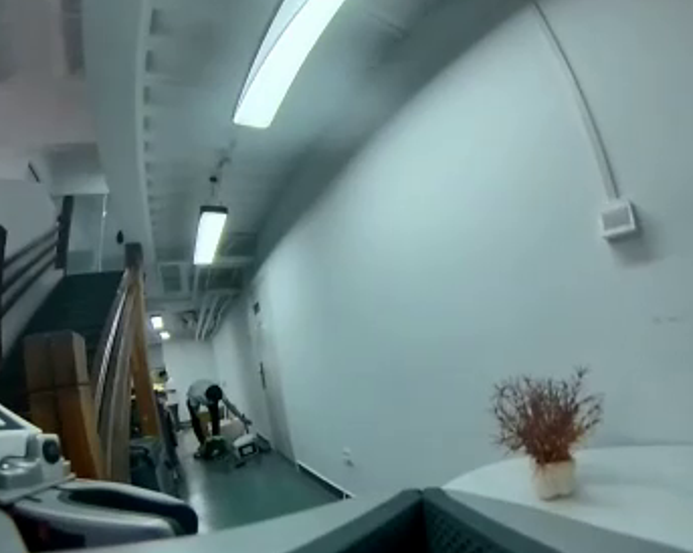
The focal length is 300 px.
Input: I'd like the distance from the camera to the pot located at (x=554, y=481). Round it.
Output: approximately 0.4 m
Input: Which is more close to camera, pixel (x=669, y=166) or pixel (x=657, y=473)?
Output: pixel (x=657, y=473)
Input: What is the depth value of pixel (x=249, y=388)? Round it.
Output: approximately 4.5 m
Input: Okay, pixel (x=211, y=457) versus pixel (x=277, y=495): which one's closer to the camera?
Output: pixel (x=277, y=495)
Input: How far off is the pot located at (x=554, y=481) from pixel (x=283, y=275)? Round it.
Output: approximately 2.6 m
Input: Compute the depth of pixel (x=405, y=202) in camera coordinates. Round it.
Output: approximately 1.3 m
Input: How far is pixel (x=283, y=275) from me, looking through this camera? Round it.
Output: approximately 2.8 m
